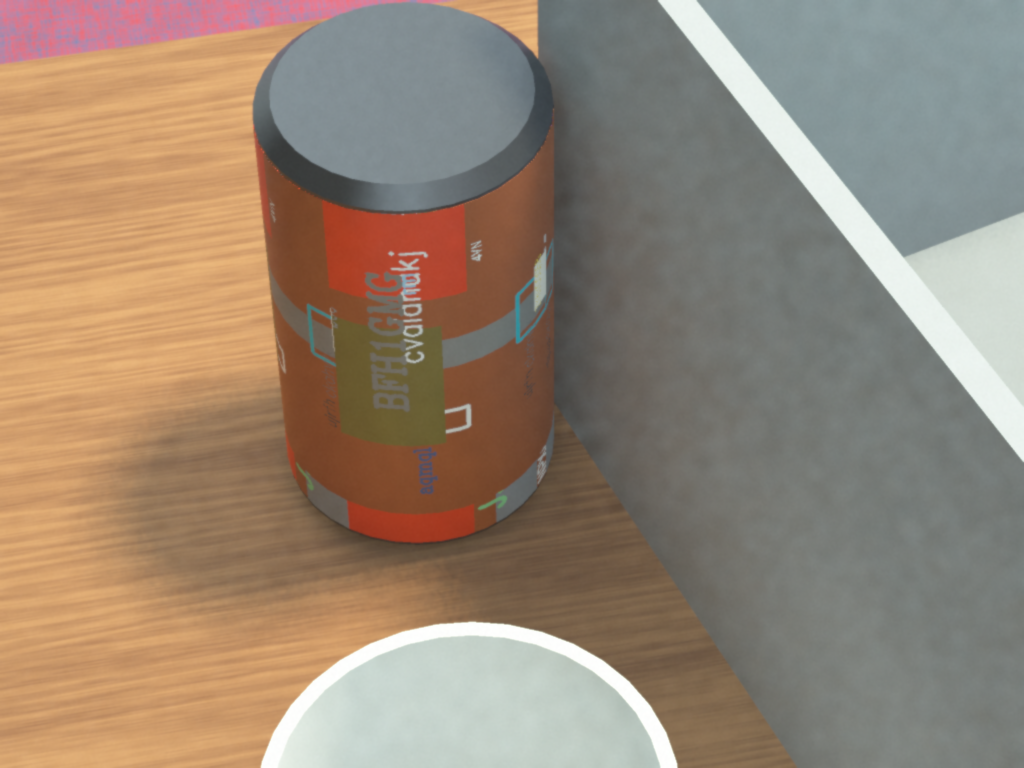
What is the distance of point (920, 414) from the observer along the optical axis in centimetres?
54.3

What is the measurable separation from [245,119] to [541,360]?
163 mm

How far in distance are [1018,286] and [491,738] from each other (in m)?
0.231

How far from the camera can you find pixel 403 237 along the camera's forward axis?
631mm

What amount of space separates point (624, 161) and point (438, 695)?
0.126m

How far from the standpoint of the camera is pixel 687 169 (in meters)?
0.608

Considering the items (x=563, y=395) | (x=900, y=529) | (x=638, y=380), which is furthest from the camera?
(x=563, y=395)

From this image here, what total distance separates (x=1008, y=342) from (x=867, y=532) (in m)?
0.181

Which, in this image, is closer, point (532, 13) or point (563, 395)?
point (563, 395)

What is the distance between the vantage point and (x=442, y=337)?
0.657m

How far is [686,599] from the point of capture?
2.309 ft

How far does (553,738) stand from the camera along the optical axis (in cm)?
60.1

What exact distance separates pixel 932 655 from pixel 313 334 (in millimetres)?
168

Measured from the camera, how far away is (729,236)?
0.599m

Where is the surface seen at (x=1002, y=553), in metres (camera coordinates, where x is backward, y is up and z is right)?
(-0.531, -0.030, 0.088)

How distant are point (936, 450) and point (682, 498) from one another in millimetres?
145

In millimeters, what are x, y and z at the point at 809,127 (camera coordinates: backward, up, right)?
(-719, 62, 72)

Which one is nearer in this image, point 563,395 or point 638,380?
point 638,380

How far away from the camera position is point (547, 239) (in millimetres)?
665

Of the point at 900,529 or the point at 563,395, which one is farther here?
the point at 563,395

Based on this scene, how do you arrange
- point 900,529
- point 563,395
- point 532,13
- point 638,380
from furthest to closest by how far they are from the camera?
point 532,13, point 563,395, point 638,380, point 900,529

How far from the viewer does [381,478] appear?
2.276 ft

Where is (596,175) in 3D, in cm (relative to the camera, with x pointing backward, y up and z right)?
(-65.9, 4.7, 1.9)
